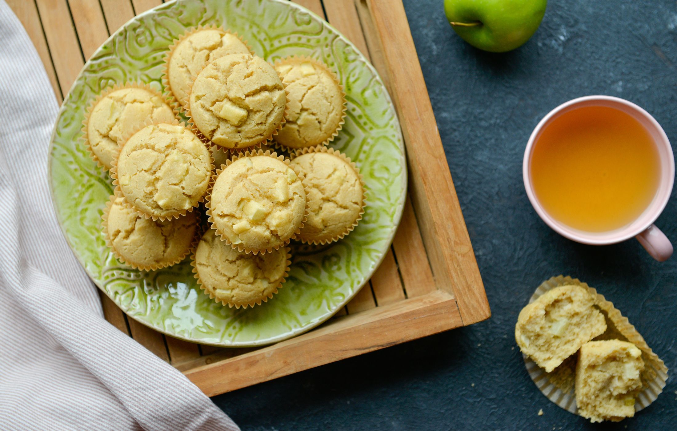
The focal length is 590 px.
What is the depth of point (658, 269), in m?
0.463
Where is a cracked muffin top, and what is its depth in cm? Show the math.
Pixel: (238, 101)
Opposite edges: (193, 122), (281, 81)
Apparent size = √((281 - 193)² + (122 - 81)²) = 97 px
Physical size ≈ 6.1 cm
Distance = focal length · physical size / apparent size = 590 · 6.1 / 97 = 37.1 cm
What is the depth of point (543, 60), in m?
0.466
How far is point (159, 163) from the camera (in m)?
0.362
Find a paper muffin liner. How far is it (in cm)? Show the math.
Pixel: (614, 331)
Opposite edges: (522, 354), (667, 374)
Apparent size = √((667 - 522)² + (374 - 354)²) = 146 px
Physical size ≈ 11.2 cm
Distance = focal length · physical size / apparent size = 590 · 11.2 / 146 = 45.3 cm
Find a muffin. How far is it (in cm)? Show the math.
Pixel: (257, 202)
Opposite edges: (250, 251), (262, 152)
Apparent size = √((262 - 250)² + (251 - 152)²) = 100 px
Physical size ≈ 6.1 cm
Distance = focal length · physical size / apparent size = 590 · 6.1 / 100 = 36.0 cm
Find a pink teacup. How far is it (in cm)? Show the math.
Pixel: (653, 208)
Opposite edges: (566, 102), (661, 261)
Apparent size = √((661 - 566)² + (261 - 102)²) = 185 px
Physical size ≈ 13.0 cm
Distance = focal length · physical size / apparent size = 590 · 13.0 / 185 = 41.5 cm
